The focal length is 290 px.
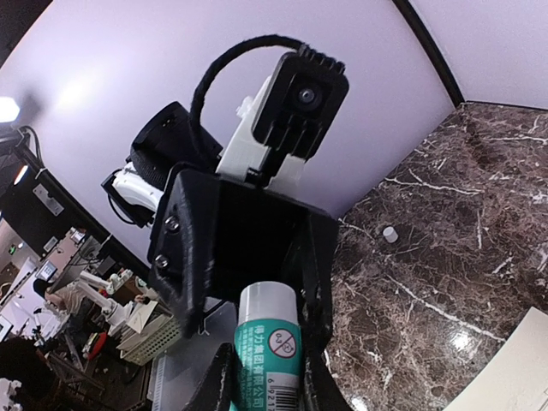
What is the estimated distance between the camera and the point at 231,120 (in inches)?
25.92

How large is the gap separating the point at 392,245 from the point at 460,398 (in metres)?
0.326

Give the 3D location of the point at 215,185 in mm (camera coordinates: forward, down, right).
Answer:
(136, -10, -24)

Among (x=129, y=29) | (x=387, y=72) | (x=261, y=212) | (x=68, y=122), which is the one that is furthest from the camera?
(x=387, y=72)

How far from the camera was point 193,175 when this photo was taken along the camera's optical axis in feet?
0.448

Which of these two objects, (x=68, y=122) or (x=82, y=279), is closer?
(x=68, y=122)

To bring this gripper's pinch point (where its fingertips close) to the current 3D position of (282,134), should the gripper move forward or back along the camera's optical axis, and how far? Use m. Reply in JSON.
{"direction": "forward", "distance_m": 0.057}

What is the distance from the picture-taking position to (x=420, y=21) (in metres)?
0.626

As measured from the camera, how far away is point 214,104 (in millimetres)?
640

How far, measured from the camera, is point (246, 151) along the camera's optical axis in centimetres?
16.8

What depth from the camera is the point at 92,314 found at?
2.697 m

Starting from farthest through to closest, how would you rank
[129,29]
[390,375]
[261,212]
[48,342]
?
[48,342], [129,29], [390,375], [261,212]

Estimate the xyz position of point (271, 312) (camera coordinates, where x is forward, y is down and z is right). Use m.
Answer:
(0.092, 0.035, 0.002)

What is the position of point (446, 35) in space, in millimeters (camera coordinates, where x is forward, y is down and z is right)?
(587, -453, 479)

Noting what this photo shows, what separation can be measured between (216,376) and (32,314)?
4077 mm

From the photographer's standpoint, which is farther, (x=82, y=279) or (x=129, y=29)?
(x=82, y=279)

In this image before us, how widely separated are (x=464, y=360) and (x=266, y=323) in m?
0.357

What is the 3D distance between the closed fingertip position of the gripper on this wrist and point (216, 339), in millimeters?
675

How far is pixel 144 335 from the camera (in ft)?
2.507

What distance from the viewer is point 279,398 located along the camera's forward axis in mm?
62

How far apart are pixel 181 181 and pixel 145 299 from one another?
847 mm

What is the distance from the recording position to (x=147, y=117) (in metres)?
0.626

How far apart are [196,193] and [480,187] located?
1.795 ft

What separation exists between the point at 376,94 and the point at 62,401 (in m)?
2.944

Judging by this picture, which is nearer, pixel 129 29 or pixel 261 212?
pixel 261 212

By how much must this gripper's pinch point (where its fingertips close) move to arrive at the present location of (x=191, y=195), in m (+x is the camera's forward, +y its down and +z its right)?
(0.031, -0.056, -0.033)

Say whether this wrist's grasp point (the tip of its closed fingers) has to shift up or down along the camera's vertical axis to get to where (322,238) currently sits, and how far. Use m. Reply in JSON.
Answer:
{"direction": "up", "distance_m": 0.036}
